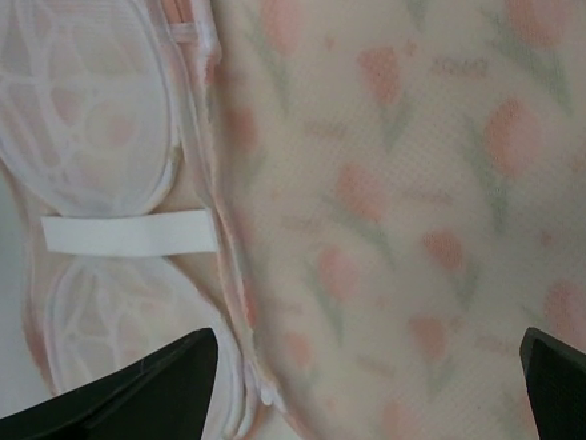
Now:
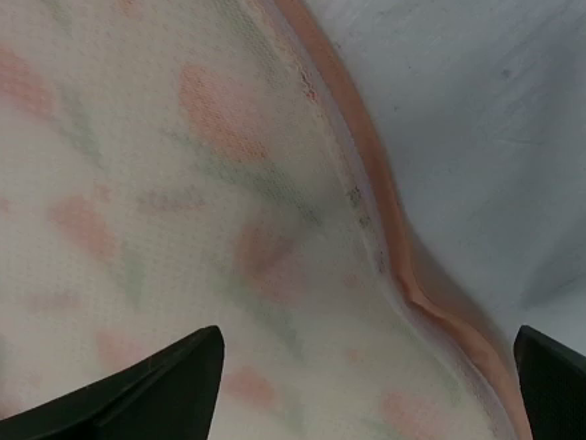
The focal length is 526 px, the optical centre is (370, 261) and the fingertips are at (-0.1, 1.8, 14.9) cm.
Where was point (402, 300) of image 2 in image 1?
out of view
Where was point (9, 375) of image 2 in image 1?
[256, 187]
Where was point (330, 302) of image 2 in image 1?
[549, 182]
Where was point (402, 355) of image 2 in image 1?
out of view
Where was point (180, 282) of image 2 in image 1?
[433, 136]
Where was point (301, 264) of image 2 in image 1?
[540, 143]
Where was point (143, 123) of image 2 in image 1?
[469, 0]
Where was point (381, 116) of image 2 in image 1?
out of view
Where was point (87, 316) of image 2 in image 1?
[344, 149]
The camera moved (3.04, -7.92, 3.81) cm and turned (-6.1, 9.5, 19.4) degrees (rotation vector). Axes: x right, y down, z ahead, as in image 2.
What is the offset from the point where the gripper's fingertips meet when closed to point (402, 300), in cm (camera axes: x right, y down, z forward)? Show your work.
Same point in image 1: out of view, so can't triangulate
Depth ~ 15.4 cm
Right of the camera = (x - centre x) * depth / focal length = (402 - 370) * 15.4 / 526 = 0.9 cm
Down from the camera = (y - centre y) * depth / focal length = (300 - 261) * 15.4 / 526 = 1.1 cm
From the fingertips = (right, down, depth) - fingertips = (0.9, 1.1, 15.4) - (-0.1, 1.8, 14.9) = (1.0, -0.7, 0.5) cm
Is that point where the fingertips would close? maybe
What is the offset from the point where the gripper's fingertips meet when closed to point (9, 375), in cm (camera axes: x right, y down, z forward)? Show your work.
Same point in image 1: (256, 187)
Lens distortion: small
Without the rotation = (256, 187) rotated by (6.1, -9.5, -19.4) degrees = (129, 185)
Disparity in y = 185 - 375 = -190 px
Pixels from centre = 185 - 261 = -76 px
Depth = (focal length * move down - pixels from centre * move ahead) / disparity = (526 * (-7.92) - (-76) * 3.81) / (-190) = (-4165.92 - (-289.56)) / (-190) = -3876.36 / (-190) = 20.4 cm
Right of the camera ~ -14.2 cm
Down from the camera ~ 4.5 cm
From the fingertips = (right, down, depth) - fingertips = (-14.2, 4.5, 20.4) - (-0.1, 1.8, 14.9) = (-14.1, 2.7, 5.5) cm
Is that point where the fingertips would close? no
